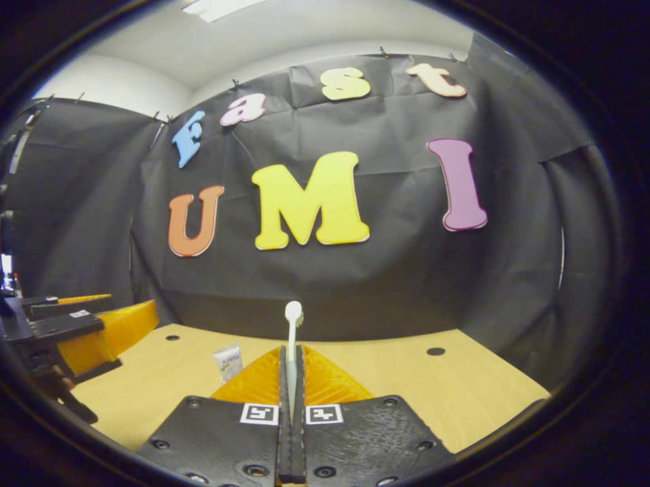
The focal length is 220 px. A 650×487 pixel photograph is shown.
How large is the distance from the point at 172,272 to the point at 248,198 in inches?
20.33

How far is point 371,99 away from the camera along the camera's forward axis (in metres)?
0.64

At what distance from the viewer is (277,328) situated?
0.69m

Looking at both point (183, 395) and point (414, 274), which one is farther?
point (414, 274)

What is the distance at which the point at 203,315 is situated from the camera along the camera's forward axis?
741 mm

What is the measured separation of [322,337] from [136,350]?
26.56 inches

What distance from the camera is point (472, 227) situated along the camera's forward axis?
1.673ft

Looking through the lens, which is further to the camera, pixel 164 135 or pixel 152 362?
pixel 164 135

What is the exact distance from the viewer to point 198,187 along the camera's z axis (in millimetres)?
796

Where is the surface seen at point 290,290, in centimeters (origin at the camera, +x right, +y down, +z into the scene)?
(-10.9, 17.0, 66.9)

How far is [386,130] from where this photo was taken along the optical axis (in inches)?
24.11

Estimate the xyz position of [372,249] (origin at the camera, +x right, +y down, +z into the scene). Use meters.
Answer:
(0.135, 0.020, 0.607)

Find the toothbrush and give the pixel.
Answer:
(292, 325)

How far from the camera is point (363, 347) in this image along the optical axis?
0.60 m

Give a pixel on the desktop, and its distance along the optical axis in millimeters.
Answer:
(402, 379), 380 millimeters

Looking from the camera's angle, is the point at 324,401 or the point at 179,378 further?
the point at 179,378

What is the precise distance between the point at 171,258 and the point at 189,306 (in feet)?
0.85

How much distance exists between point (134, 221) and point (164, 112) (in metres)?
0.95

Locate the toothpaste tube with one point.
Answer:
[228, 362]

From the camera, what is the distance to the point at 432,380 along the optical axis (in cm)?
34.4
